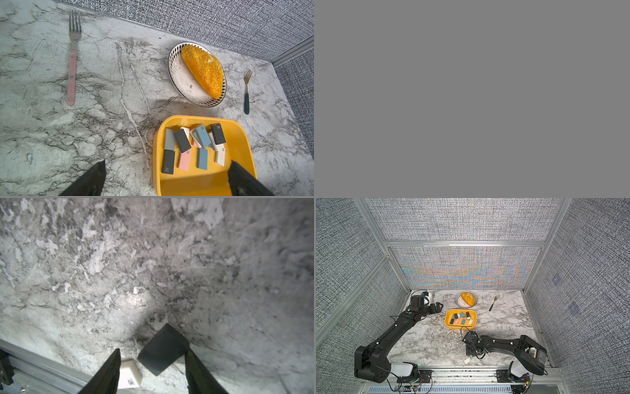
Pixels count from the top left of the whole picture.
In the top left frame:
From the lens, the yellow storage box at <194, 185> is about 0.282 metres away.
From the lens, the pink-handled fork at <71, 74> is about 0.272 metres away.
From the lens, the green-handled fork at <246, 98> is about 0.445 metres away.
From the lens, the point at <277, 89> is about 0.549 metres away.
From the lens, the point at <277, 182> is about 0.372 metres away.
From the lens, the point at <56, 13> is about 0.307 metres away.
